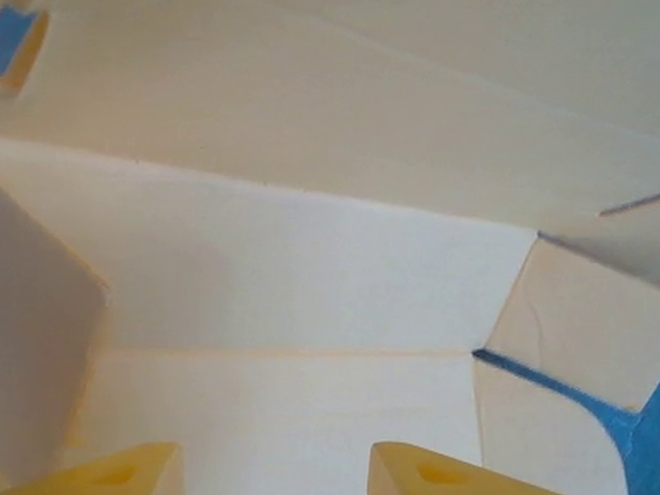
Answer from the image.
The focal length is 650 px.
Query: The surface at x=624, y=383 is how far from the camera? No need to be exact.
Result: Approx. 19 cm.
Query: What's the camera depth reading for the surface at x=400, y=421? No need to be exact.
Result: Approx. 18 cm.
Query: camera to the surface at x=351, y=410 distance pls
No need to be exact.
Result: Approx. 17 cm.
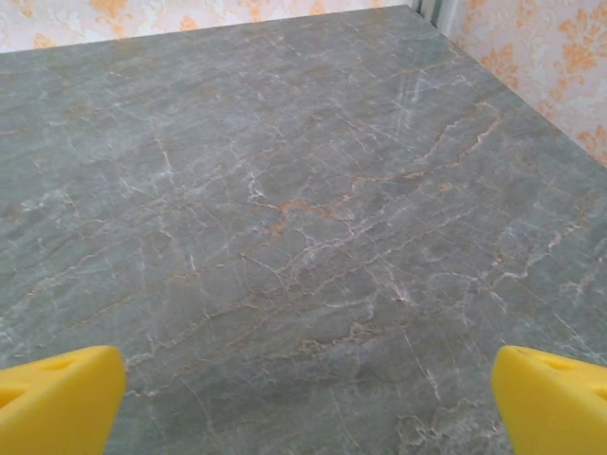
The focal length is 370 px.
Query: The surface at x=500, y=282 is how far from the camera? No need to be exact.
Result: Approx. 18 cm.
Query: What's the camera depth reading for the surface at x=170, y=173? No need to be exact.
Result: Approx. 23 cm.
Query: camera to the surface at x=544, y=155 distance pls
No need to be exact.
Result: Approx. 25 cm.
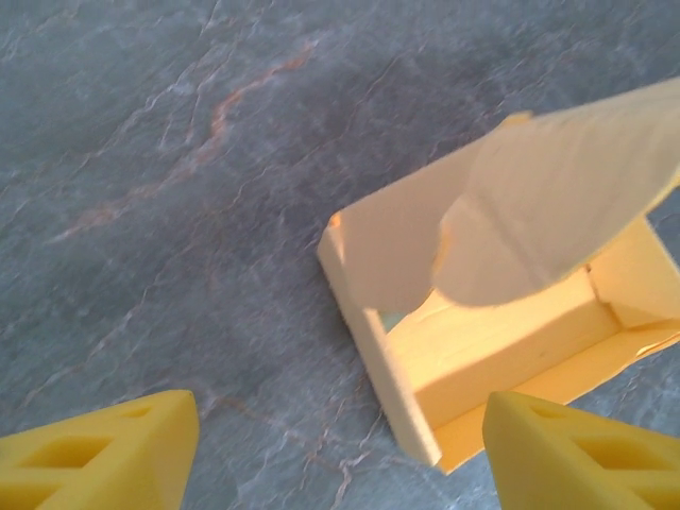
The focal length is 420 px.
Query: The surface at x=164, y=63 is how far from the camera? No need to be exact.
Result: Approx. 23 cm.
Query: What's the camera depth reading for the surface at x=29, y=273? No need to be exact.
Result: Approx. 18 cm.
Query: camera to the surface at x=328, y=357 distance pls
No need to be exact.
Result: Approx. 20 cm.
